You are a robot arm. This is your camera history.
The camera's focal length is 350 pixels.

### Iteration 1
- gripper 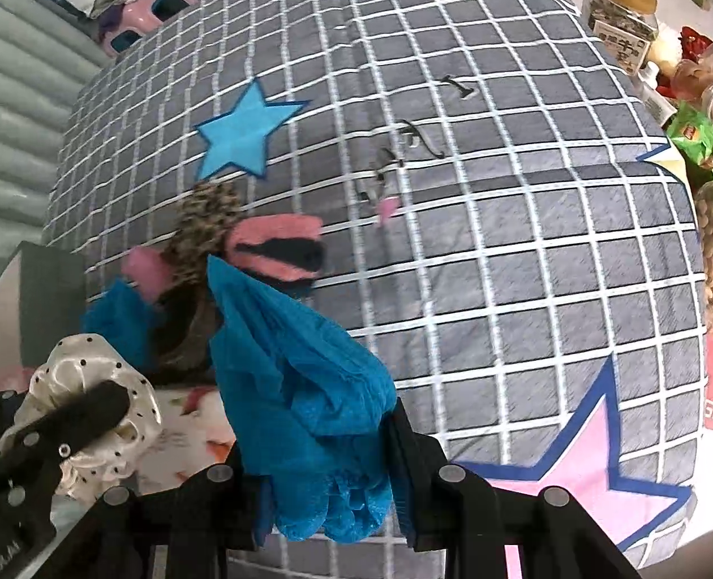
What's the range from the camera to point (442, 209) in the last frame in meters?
Its depth is about 0.230 meters.


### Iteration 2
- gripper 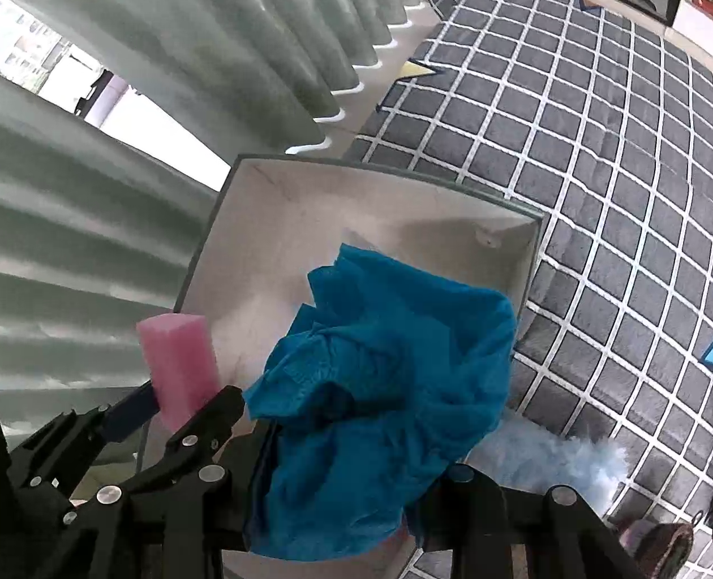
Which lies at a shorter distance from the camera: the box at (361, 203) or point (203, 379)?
Point (203, 379), I think.

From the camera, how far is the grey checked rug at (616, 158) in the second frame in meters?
It's about 0.230 meters away.


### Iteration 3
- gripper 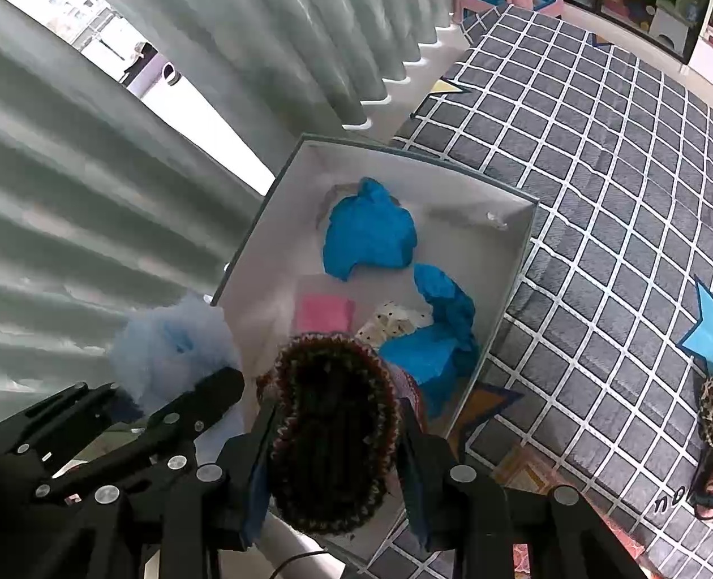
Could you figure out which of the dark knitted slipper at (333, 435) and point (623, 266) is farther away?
Looks like point (623, 266).


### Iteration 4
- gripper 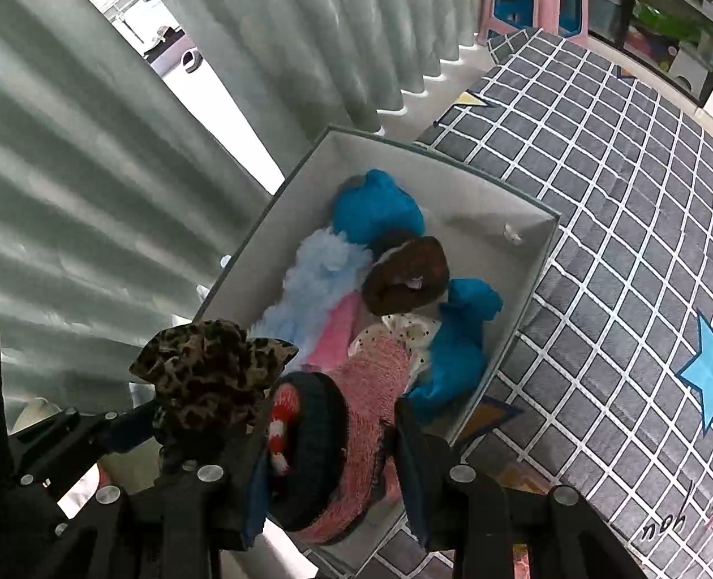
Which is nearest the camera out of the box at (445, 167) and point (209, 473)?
Pretty sure it's point (209, 473).

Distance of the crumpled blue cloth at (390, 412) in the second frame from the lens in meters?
It's about 0.086 meters away.

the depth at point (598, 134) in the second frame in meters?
It's 0.240 meters away.

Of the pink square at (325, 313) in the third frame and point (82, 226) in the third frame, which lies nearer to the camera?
Closer: the pink square at (325, 313) in the third frame

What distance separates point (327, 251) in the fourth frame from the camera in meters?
It's 0.255 meters away.

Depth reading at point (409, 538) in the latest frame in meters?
That's 0.242 meters.

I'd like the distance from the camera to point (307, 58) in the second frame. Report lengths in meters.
I'd estimate 0.747 meters.

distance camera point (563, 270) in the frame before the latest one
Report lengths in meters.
It's roughly 0.281 meters from the lens.

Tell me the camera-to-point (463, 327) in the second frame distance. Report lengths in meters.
Estimated at 0.087 meters.

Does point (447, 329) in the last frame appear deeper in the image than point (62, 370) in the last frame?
Nope

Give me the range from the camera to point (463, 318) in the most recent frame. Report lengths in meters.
Its depth is about 0.253 meters.

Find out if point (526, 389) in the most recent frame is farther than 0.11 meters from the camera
Yep

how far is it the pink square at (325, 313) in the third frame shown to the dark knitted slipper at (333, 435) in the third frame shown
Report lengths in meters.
It's about 0.234 meters.

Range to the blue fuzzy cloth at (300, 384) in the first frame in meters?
I'd estimate 0.088 meters.

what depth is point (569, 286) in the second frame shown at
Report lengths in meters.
Maybe 0.231 meters.

